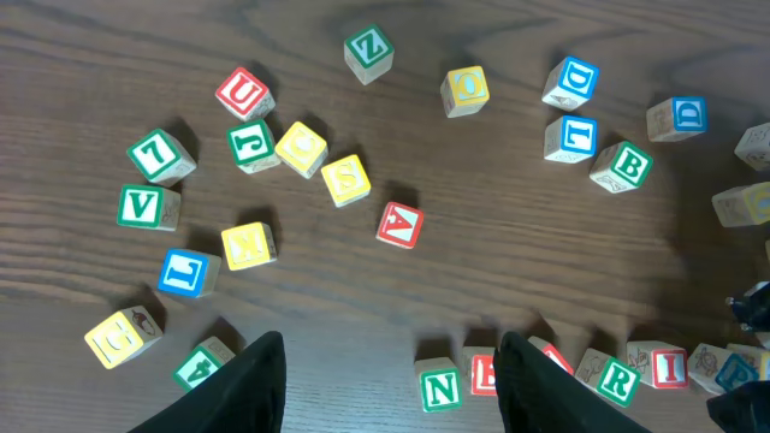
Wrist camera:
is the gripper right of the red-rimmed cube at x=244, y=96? Yes
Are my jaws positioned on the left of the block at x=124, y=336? No
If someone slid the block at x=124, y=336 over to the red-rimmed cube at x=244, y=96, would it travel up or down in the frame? up
